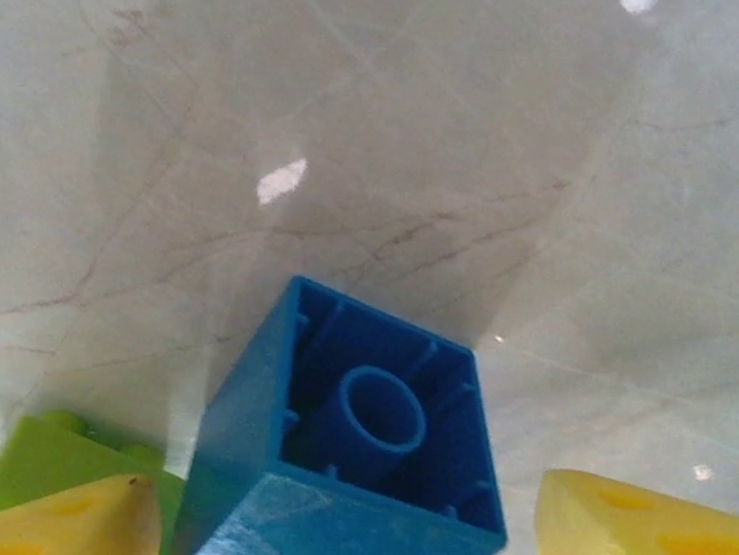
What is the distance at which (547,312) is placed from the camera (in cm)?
9.0

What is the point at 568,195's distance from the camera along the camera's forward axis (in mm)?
77

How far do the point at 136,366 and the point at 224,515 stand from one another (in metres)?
0.036

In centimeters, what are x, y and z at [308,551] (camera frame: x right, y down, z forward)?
(-0.8, 3.4, 7.4)

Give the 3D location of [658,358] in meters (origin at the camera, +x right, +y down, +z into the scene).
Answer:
(0.044, 0.012, 0.096)

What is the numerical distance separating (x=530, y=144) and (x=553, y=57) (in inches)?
0.41

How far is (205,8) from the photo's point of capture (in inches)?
2.45

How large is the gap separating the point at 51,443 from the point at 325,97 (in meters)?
0.076

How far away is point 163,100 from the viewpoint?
6.9 centimetres

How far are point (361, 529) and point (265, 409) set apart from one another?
0.018 meters

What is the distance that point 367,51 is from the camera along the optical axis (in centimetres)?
6.5

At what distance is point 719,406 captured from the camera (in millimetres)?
103

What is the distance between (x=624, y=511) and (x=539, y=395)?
2.7cm

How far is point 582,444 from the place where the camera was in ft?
0.361

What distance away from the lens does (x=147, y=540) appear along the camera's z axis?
3.43 inches

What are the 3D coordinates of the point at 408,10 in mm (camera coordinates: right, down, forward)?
(4, -28, 63)

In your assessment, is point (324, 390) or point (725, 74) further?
point (324, 390)

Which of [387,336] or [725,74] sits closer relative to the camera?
[725,74]

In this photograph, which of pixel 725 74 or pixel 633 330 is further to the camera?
pixel 633 330

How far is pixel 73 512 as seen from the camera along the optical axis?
7.5 cm

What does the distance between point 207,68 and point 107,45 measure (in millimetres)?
11
